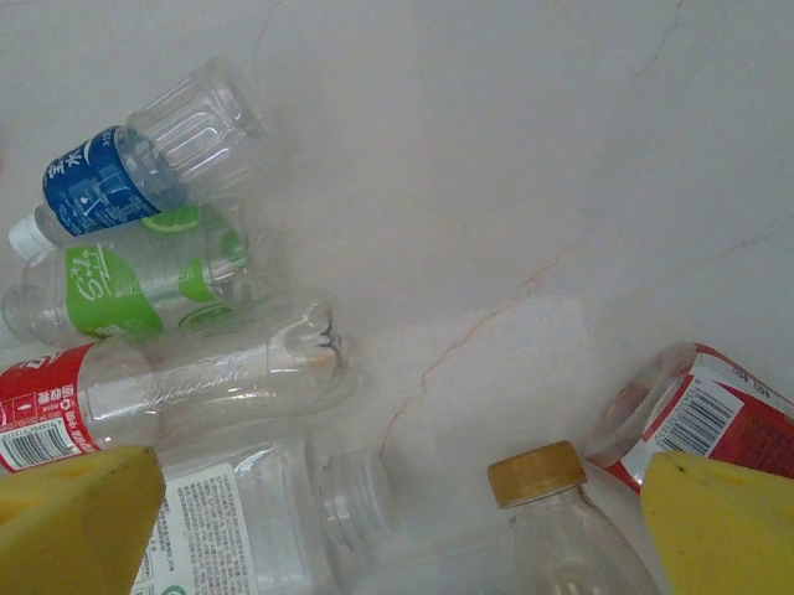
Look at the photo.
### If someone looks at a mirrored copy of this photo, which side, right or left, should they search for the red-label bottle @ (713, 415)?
left

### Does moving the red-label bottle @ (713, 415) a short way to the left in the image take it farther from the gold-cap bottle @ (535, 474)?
no

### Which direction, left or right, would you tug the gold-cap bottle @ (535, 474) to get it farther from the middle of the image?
right

